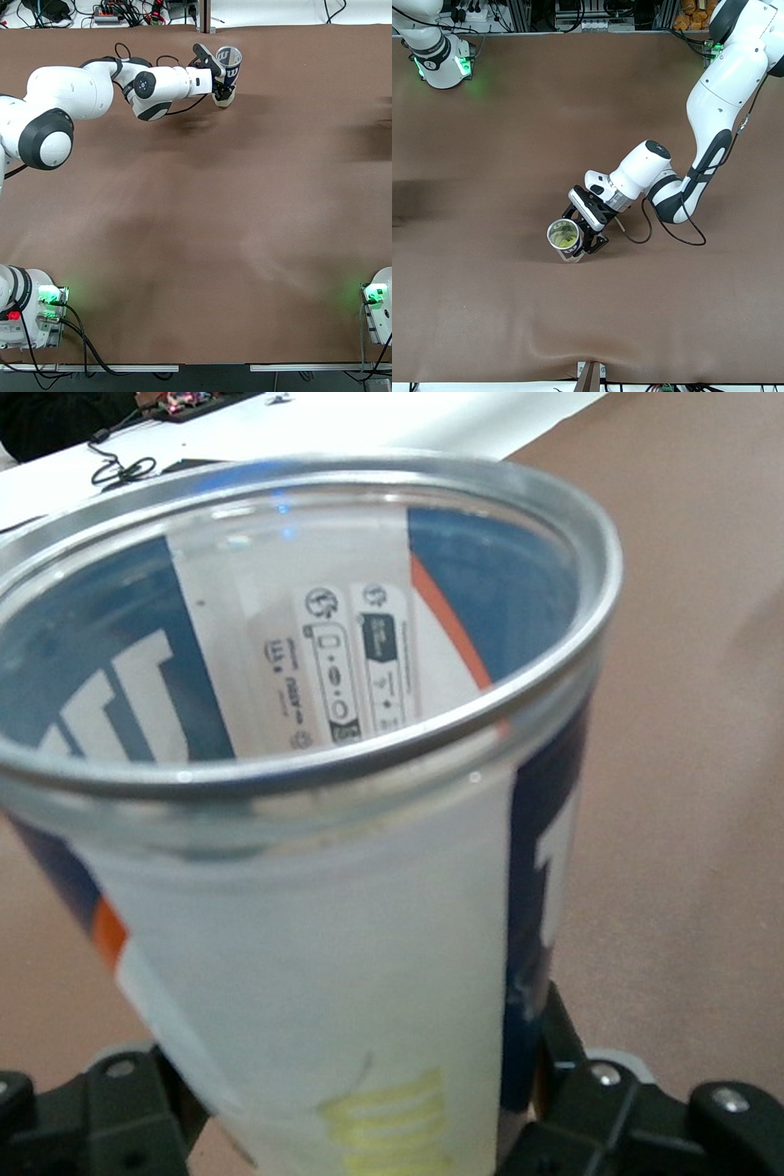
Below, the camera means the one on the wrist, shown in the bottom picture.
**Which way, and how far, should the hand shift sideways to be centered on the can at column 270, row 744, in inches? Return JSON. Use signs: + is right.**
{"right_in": -1}

